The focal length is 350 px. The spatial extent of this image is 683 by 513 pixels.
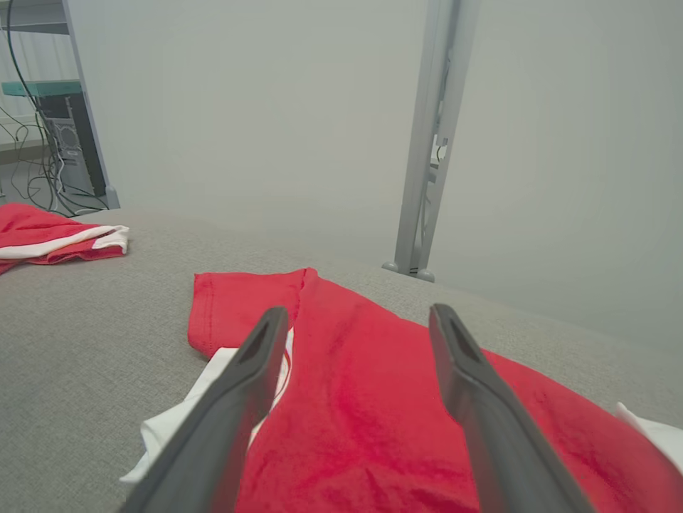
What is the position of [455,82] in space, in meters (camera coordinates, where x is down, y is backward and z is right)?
(-0.287, -0.595, 0.189)

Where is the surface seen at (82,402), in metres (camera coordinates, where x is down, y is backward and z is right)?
(0.100, -0.236, -0.178)

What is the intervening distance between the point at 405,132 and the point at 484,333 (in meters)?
0.440

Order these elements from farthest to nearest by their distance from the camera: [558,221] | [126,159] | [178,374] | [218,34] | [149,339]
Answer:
[126,159]
[218,34]
[558,221]
[149,339]
[178,374]

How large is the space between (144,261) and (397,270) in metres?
0.500

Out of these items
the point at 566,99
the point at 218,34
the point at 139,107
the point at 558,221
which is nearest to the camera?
the point at 566,99

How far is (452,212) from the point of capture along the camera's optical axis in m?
0.675

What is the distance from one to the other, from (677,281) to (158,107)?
116.8 centimetres

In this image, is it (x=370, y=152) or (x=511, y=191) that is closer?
(x=511, y=191)

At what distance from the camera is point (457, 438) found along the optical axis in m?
0.198

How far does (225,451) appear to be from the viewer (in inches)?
2.48

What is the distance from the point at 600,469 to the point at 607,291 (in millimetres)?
515

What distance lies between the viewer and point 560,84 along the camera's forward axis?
0.522 m

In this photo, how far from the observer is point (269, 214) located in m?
0.895

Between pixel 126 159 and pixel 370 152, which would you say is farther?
pixel 126 159

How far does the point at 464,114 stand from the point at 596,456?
1.819 ft

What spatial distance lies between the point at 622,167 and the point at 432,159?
29.6 cm

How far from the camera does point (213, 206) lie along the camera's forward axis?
0.983 meters

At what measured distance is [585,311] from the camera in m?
0.611

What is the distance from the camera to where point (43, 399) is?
23.8 centimetres

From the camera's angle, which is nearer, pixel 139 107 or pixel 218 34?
pixel 218 34

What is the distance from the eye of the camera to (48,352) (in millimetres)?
276

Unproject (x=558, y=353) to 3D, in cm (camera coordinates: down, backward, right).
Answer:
(9.2, -32.2, 20.9)
